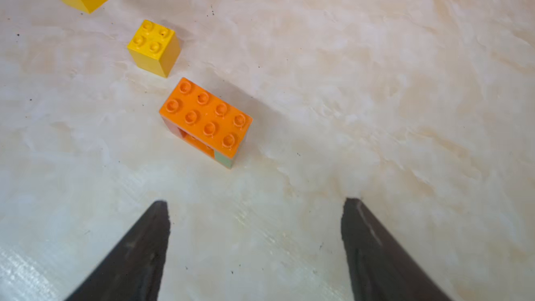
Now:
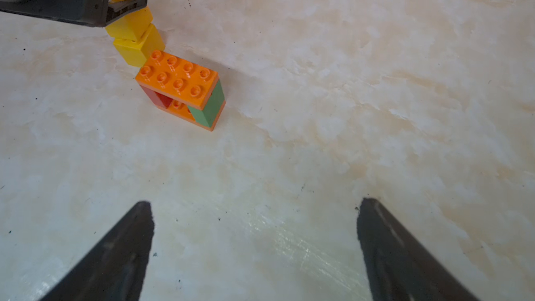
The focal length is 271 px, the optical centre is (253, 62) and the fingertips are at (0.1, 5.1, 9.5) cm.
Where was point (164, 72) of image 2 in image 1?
[194, 111]
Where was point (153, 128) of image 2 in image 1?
[166, 156]
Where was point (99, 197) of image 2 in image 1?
[101, 231]
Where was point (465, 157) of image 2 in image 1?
[481, 233]
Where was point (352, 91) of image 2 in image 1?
[377, 144]
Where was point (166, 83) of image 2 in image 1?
[195, 124]
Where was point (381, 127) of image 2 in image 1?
[403, 189]
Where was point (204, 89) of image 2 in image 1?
[238, 138]
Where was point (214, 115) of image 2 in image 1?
[236, 155]
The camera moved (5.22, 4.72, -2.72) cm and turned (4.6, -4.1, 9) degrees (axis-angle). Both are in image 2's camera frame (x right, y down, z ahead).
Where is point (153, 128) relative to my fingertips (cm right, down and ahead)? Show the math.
In image 1: (166, 156)
Lens distortion: small
Without the rotation = (166, 156) rotated by (-4.6, 4.1, -9) degrees = (202, 190)
Parallax in y = 190 − 128 = 62 px
Pixels from centre = 190 − 62 = 128 px
Depth = (focal length × move down − pixels from centre × move ahead) / parallax = (271 × 4.72 − 128 × (-2.72)) / 62 = (1279.12 − (-348.16)) / 62 = 1627.28 / 62 = 26.2 cm
Right of the camera ≈ -9.7 cm
Down from the camera ≈ 6.0 cm
Offset = (right, down, depth) − fingertips = (-9.7, 6.0, 26.2) − (0.1, 5.1, 9.5) = (-9.8, 0.9, 16.7) cm
Between the fingers? no
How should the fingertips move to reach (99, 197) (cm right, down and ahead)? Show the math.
In image 1: (101, 231)
Lens distortion: small
Without the rotation = (101, 231) rotated by (-4.6, 4.1, -9) degrees = (148, 278)
Parallax in y = 278 − 197 = 81 px
Pixels from centre = 278 − 62 = 216 px
Depth = (focal length × move down − pixels from centre × move ahead) / parallax = (271 × 4.72 − 216 × (-2.72)) / 81 = (1279.12 − (-587.52)) / 81 = 1866.64 / 81 = 23.0 cm
Right of the camera ≈ -13.0 cm
Down from the camera ≈ 10.8 cm
Offset = (right, down, depth) − fingertips = (-13.0, 10.8, 23.0) − (0.1, 5.1, 9.5) = (-13.1, 5.7, 13.5) cm
Between the fingers? no
